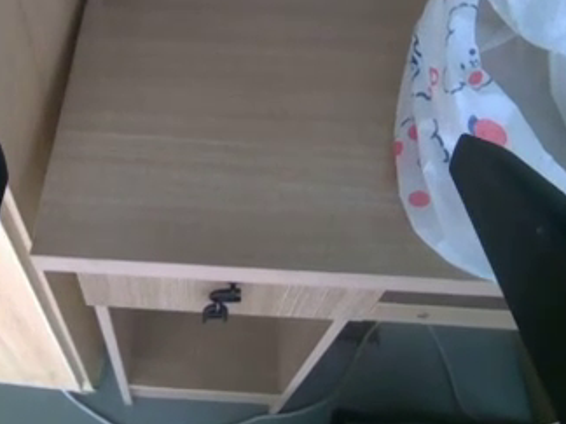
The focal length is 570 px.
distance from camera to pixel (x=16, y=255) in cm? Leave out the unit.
54.3
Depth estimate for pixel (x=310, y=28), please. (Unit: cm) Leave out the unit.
66.0
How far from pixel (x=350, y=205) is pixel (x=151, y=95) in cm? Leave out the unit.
22.0
